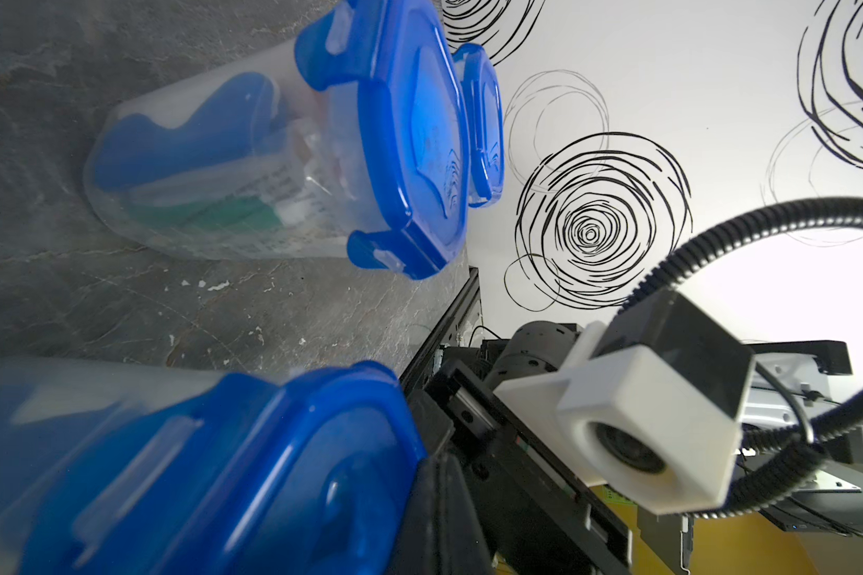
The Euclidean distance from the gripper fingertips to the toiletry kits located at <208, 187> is four inches.
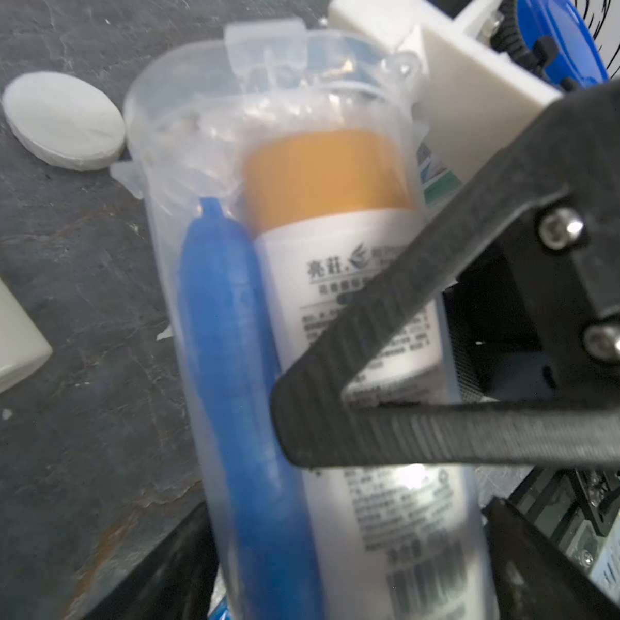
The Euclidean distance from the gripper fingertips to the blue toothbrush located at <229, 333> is two inches.
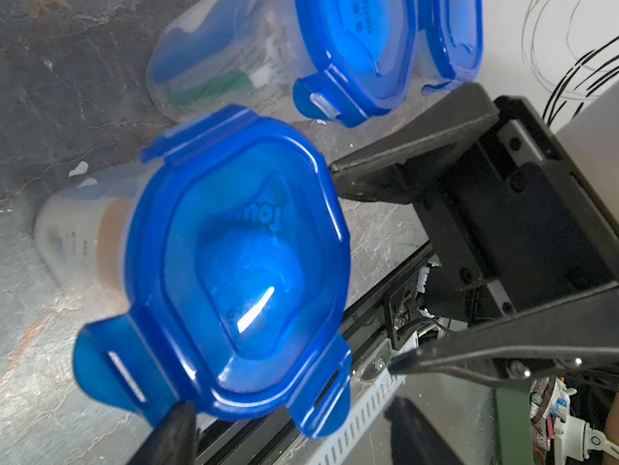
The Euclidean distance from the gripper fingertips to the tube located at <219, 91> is six inches.
